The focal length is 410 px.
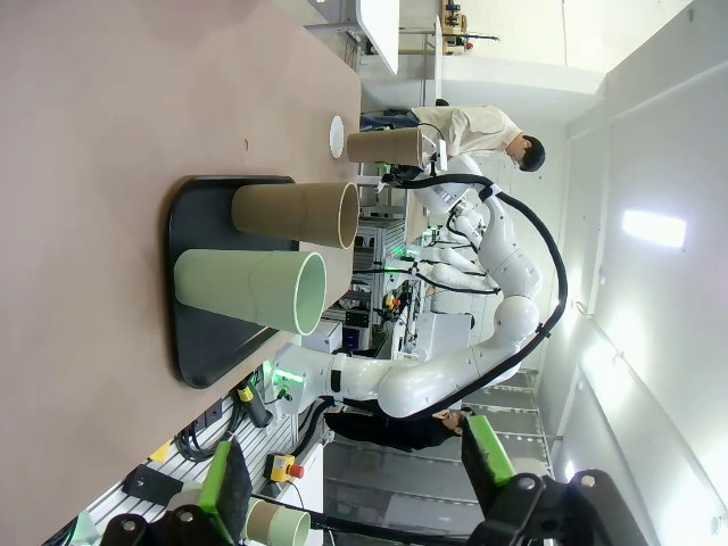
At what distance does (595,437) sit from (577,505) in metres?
3.845

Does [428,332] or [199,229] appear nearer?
[199,229]

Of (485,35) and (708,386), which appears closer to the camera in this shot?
(708,386)

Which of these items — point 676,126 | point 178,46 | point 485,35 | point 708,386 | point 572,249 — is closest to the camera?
point 178,46

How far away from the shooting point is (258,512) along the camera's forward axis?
63.7cm

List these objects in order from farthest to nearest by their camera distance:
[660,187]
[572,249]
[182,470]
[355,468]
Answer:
[572,249] → [355,468] → [660,187] → [182,470]

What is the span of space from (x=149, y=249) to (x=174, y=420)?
0.709 feet

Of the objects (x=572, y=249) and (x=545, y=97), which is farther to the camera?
(x=572, y=249)

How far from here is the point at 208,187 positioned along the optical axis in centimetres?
46.9

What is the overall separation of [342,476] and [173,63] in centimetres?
343.4

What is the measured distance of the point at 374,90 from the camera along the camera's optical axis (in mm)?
3926

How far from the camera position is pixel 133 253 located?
0.370m

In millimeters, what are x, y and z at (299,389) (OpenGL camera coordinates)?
(-147, -277, -1030)

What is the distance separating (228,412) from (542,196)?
4.671 metres

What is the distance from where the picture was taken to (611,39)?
327.5 cm

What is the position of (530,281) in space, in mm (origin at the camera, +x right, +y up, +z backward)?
(474, 0, -1061)

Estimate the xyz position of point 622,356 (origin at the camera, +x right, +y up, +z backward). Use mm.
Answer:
(2150, -606, -2827)

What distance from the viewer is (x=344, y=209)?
54.4 cm

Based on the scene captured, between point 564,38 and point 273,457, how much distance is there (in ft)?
15.216

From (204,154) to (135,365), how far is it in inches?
10.09

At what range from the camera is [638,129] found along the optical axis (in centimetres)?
286.2

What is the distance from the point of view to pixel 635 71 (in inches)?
112.22

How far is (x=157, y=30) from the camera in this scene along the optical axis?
328 mm
